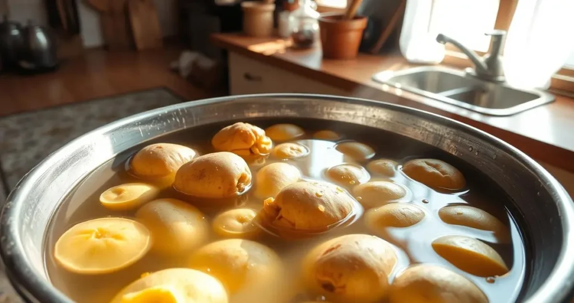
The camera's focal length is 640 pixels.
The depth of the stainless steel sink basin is 2.2 metres.
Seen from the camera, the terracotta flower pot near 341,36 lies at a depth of 2.4 metres.
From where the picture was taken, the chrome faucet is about 2.2 metres away.
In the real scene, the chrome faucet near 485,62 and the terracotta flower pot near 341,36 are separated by 0.5 metres, point to point.
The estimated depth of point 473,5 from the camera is 2.3 metres.
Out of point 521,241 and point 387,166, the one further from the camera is point 387,166.
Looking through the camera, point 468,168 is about 1.5 metres away.
